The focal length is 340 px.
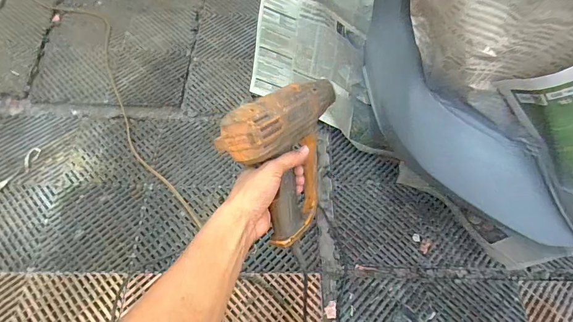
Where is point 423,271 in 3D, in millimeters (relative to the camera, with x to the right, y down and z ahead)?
(300, 243, 757)

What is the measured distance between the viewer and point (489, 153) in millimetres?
493

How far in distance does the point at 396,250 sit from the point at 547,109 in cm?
48.2

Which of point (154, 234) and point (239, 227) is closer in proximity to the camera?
point (239, 227)

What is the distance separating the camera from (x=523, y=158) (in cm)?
46.6

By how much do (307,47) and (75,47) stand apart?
0.713 meters

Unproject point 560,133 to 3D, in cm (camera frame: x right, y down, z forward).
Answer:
(30.5, -3.1, 38.4)

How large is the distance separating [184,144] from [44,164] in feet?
1.070

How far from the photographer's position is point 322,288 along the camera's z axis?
2.395 feet

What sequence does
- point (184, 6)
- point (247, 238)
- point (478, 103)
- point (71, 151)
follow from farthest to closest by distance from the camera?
point (184, 6)
point (71, 151)
point (478, 103)
point (247, 238)

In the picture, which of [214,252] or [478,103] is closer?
[214,252]

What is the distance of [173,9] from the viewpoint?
3.725 ft

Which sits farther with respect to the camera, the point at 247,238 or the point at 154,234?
the point at 154,234

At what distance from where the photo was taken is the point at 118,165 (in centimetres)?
84.0

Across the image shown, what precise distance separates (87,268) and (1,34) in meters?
0.794

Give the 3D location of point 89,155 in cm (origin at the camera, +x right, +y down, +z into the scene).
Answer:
(-48.1, -1.4, 84.4)

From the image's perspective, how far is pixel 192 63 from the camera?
101.9 centimetres

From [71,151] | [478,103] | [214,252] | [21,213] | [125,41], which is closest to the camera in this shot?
[214,252]

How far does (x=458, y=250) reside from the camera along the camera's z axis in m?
0.785

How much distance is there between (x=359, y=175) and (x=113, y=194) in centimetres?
58.8

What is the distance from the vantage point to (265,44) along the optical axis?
2.759ft

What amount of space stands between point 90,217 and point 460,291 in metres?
0.825

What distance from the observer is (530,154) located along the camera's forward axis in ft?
1.490
